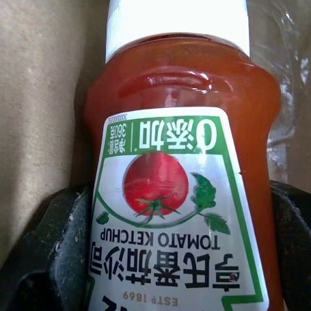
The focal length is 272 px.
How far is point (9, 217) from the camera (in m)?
0.075
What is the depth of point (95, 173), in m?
0.081
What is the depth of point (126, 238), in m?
0.069
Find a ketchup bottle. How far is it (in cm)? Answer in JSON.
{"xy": [180, 197], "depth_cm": 6.7}
